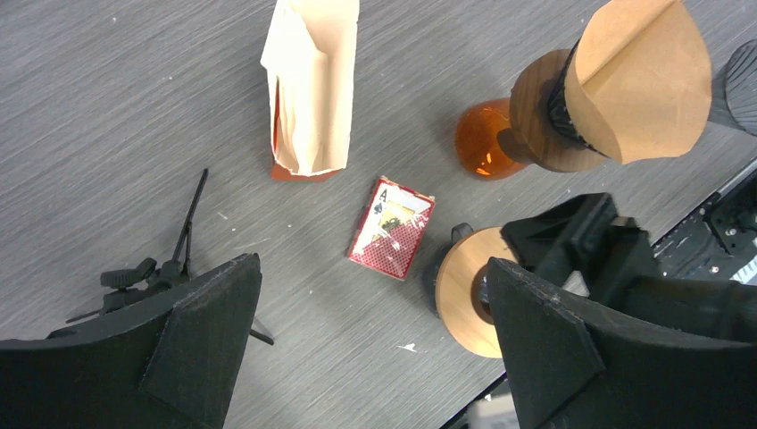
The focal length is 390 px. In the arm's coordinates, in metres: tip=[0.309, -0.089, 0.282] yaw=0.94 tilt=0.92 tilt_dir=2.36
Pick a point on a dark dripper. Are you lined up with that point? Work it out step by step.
Dark dripper: at (561, 102)
Spot straight below the gripper: (328, 242)
Gap right in the picture: about 0.149 m
Gap up in the picture: about 0.101 m
Picture right, in the arm's axes = (cos(yaw), sin(yaw)) = (cos(0.94), sin(0.94)) = (0.590, 0.808)
Picture up, in the arm's axes = (-sin(yaw), cos(yaw)) = (-0.808, 0.590)
Move = gap right * picture right + gap up * picture up = 0.149 * (0.590, 0.808) + 0.101 * (-0.808, 0.590) = (0.006, 0.180) m
Target = tip + move = (0.309, -0.089) + (0.006, 0.180) = (0.315, 0.091) m
Distance to move = sqrt(0.006^2 + 0.180^2) = 0.180 m
Lined up (within 0.02 m)? 0.180 >= 0.02, so no
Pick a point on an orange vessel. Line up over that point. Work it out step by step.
Orange vessel: at (483, 144)
Spot straight below the gripper: (328, 242)
Gap right in the picture: about 0.155 m
Gap up in the picture: about 0.101 m
Picture right, in the arm's axes = (cos(yaw), sin(yaw)) = (cos(0.94), sin(0.94)) = (0.590, 0.808)
Picture up, in the arm's axes = (-sin(yaw), cos(yaw)) = (-0.808, 0.590)
Move = gap right * picture right + gap up * picture up = 0.155 * (0.590, 0.808) + 0.101 * (-0.808, 0.590) = (0.010, 0.185) m
Target = tip + move = (0.309, -0.089) + (0.010, 0.185) = (0.319, 0.096) m
Distance to move = sqrt(0.010^2 + 0.185^2) = 0.185 m
Lined up already (within 0.02 m)? 0.185 >= 0.02, so no
